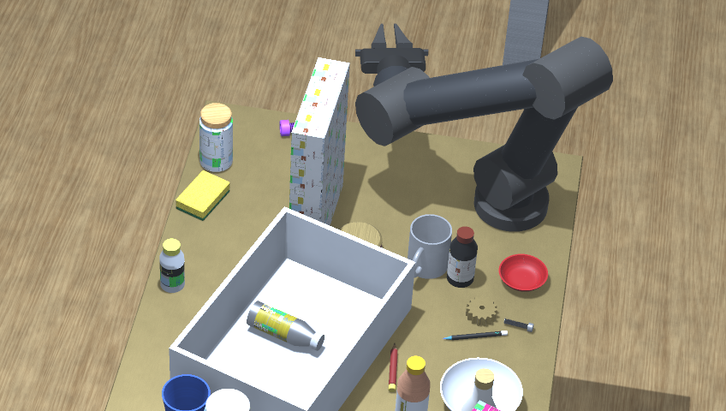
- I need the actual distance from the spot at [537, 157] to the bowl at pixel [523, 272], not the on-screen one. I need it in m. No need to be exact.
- 0.2 meters
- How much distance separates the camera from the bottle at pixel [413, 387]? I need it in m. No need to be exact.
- 3.4 meters
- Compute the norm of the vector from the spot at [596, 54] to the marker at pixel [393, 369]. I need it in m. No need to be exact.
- 0.6 meters
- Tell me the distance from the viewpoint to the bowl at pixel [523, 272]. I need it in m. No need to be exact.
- 3.8 meters
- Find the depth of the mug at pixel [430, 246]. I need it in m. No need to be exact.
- 3.7 meters
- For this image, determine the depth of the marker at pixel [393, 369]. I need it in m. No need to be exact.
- 3.6 meters
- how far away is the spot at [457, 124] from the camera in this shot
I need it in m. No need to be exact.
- 5.4 meters
